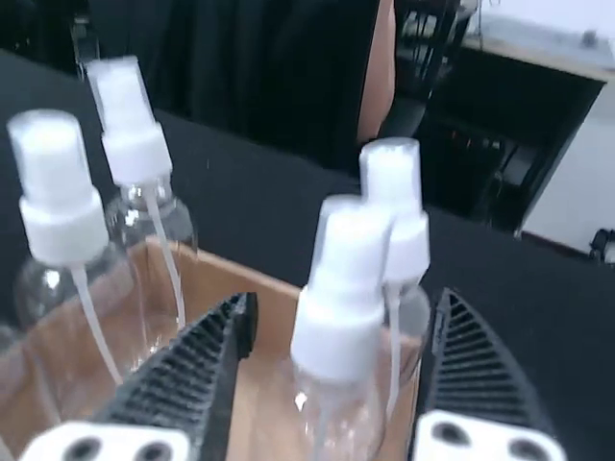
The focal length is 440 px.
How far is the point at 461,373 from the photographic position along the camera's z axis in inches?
3.63

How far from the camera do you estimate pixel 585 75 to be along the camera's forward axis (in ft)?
4.253

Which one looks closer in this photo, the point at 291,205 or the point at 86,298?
the point at 86,298

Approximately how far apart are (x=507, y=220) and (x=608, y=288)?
1.249 meters

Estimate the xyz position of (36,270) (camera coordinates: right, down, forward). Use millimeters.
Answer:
(-86, 15, 143)

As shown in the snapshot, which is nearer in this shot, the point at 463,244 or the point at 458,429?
the point at 458,429

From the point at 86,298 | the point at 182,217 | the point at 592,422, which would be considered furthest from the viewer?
the point at 592,422

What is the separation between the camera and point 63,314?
15.2cm

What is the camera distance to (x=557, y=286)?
32.0cm

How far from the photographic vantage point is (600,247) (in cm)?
124.3

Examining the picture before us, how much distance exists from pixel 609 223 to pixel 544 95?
445mm

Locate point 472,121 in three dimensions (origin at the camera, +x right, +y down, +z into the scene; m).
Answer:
(0.588, -0.356, 1.509)

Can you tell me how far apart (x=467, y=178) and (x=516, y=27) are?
52.4cm

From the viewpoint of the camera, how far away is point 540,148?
1484 mm

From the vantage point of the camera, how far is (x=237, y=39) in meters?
0.554

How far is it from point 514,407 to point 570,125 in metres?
1.597

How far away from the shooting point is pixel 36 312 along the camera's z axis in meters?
0.148

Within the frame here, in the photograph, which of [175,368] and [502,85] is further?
[502,85]

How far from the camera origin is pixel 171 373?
0.091 m

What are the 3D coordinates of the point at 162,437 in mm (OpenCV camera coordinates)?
(-24, 36, 74)

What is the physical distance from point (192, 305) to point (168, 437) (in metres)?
0.173

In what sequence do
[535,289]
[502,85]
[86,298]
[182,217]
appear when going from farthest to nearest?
[502,85], [535,289], [182,217], [86,298]

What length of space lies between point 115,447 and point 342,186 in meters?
0.326
